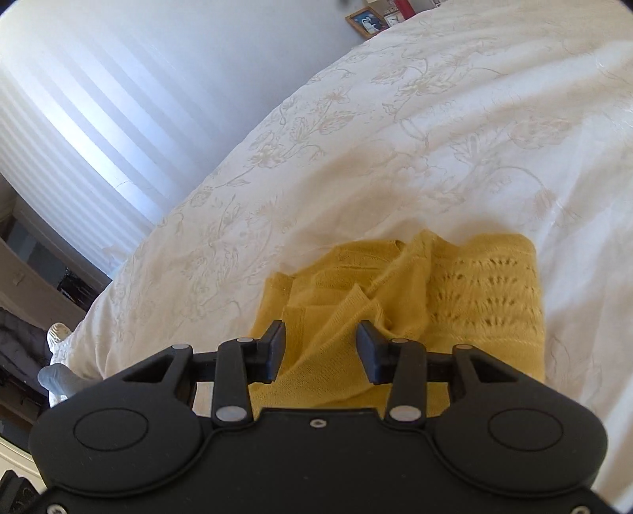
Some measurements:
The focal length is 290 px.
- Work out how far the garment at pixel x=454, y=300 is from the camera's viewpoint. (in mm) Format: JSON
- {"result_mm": 148}
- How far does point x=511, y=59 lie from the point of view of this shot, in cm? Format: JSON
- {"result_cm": 25.7}
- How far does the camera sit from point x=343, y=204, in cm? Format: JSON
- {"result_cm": 28.9}
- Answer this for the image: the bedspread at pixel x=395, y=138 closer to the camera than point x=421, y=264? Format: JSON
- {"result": false}
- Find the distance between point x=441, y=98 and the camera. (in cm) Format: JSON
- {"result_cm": 29.6}
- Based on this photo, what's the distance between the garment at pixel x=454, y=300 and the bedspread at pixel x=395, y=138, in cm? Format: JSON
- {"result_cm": 21.9}
